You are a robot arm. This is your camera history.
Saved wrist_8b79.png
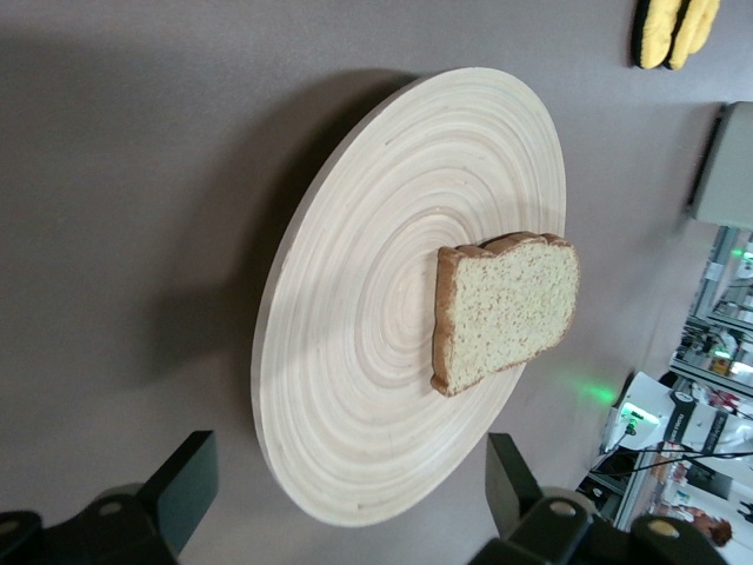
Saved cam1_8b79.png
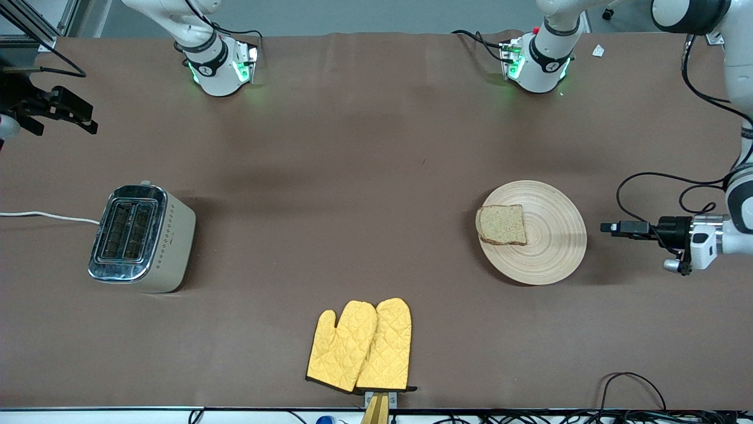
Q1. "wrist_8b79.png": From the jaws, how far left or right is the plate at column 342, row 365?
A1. 1.3 centimeters to the left.

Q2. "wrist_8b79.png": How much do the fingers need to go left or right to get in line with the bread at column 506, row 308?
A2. 10.9 centimeters to the right.

